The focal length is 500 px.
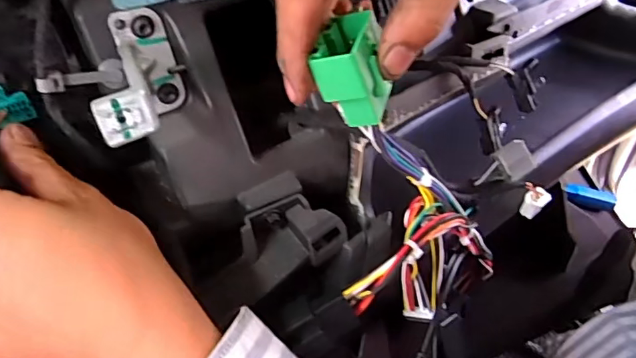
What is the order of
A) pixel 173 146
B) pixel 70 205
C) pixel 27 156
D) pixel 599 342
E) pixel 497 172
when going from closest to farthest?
pixel 70 205
pixel 27 156
pixel 173 146
pixel 497 172
pixel 599 342

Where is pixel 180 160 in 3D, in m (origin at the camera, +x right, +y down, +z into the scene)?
(-0.075, -0.010, 0.281)

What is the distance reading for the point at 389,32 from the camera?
211 millimetres

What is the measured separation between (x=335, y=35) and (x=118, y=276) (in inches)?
5.45

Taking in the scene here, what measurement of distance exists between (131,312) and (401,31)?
0.162 m

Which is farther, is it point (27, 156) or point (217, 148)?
point (217, 148)

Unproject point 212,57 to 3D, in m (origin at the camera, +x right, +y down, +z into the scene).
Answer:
(-0.058, -0.067, 0.284)

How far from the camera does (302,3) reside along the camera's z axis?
196mm

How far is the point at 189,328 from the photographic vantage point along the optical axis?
218 millimetres

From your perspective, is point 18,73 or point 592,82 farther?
point 592,82

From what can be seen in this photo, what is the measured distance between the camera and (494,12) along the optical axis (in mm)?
352

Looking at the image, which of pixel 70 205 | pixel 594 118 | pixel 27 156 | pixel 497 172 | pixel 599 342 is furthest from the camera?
pixel 599 342

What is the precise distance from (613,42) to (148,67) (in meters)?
0.389

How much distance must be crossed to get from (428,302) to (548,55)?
0.272 m

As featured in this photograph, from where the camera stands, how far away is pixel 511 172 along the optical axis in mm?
336

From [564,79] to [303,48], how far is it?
0.315 meters

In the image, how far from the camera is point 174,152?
0.918 ft

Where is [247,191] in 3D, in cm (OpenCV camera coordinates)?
(-4.1, 0.7, 29.7)

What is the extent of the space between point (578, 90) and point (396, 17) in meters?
0.280

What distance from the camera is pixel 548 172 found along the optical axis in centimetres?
36.4

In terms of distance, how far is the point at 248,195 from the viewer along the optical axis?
0.295 m

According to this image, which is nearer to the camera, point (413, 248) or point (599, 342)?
point (413, 248)

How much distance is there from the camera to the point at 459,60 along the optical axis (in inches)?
12.40
